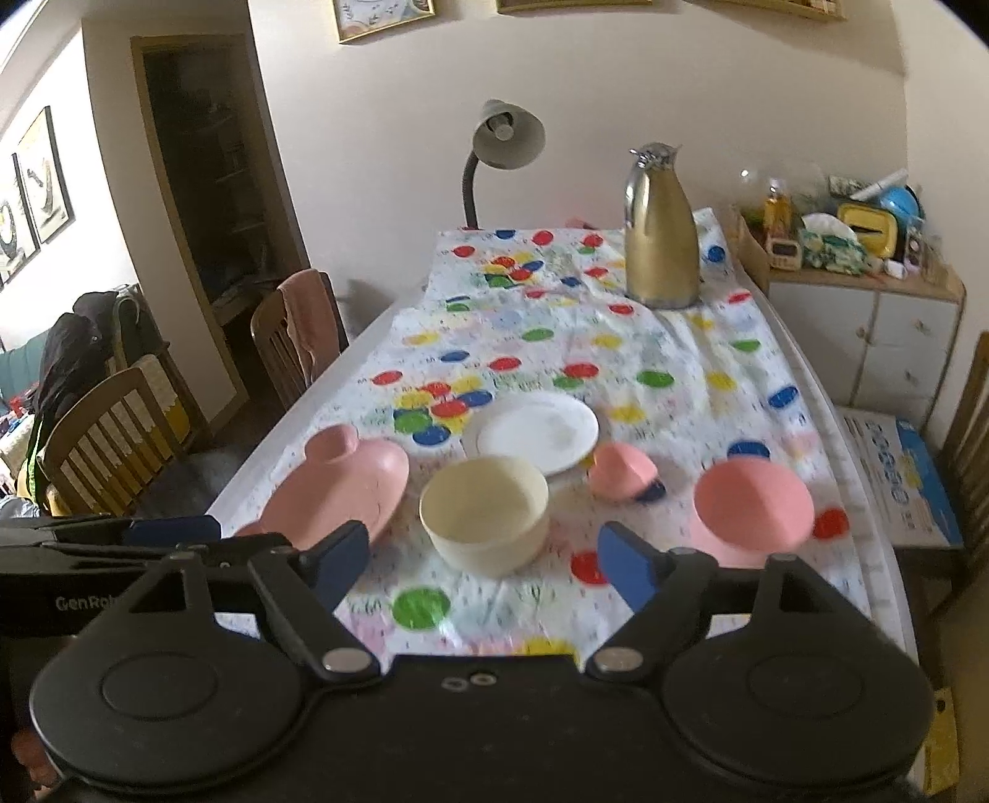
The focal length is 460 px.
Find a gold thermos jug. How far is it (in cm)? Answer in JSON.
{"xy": [659, 232], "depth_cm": 68.6}
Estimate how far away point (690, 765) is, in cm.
3.6
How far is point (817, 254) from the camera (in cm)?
75.2
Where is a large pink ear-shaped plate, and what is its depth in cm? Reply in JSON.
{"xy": [343, 487], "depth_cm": 51.4}
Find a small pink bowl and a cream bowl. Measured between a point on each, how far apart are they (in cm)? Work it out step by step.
Small pink bowl: at (622, 469), depth: about 46.3 cm
Cream bowl: at (483, 513), depth: about 44.4 cm
Offset in the image plane: about 14.9 cm
Depth offset = 46.3 - 44.4 = 1.9 cm
Straight-line distance = sqrt(offset in the image plane^2 + depth offset^2) = sqrt(14.9^2 + 1.9^2) = 15.0 cm
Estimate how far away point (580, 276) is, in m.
0.899
